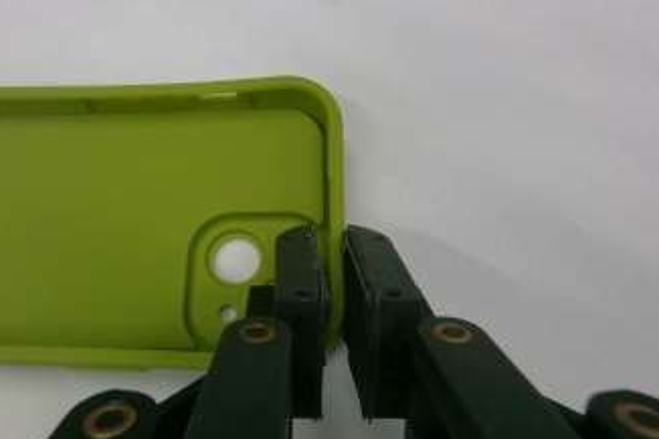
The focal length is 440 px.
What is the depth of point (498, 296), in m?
0.113
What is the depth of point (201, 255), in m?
0.099
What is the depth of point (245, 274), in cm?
9.9
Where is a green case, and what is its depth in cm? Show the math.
Location: (59, 199)
Edges: (104, 88), (104, 367)
Apparent span = 367 − 88 = 279 px
Real span ≈ 6.5 cm
Depth = focal length × real span / apparent span = 440 × 6.5 / 279 = 10.3 cm
